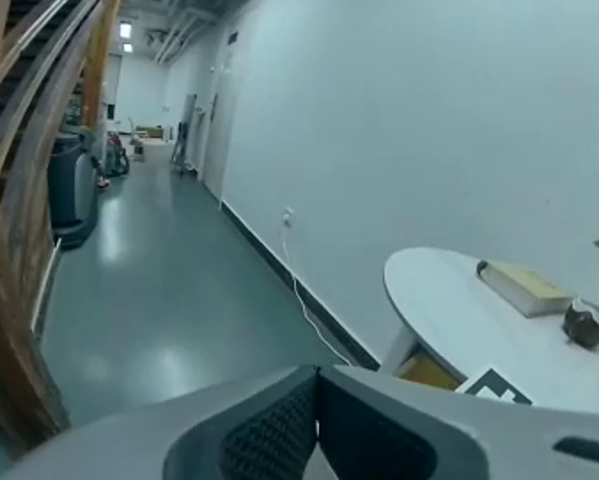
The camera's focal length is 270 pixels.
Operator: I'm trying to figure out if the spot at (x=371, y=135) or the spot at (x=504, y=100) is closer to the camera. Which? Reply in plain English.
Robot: Closer: the spot at (x=504, y=100)
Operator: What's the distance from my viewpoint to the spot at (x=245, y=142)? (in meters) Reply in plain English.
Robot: About 2.12 m.
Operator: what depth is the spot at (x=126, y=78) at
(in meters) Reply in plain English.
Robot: I'd estimate 3.34 m.
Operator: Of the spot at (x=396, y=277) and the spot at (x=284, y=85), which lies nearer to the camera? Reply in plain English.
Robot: That's the spot at (x=396, y=277).
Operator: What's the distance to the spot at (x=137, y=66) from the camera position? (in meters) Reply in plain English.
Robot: Somewhere near 3.35 m.
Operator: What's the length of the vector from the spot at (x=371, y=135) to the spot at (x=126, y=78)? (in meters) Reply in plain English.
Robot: It's about 4.22 m.
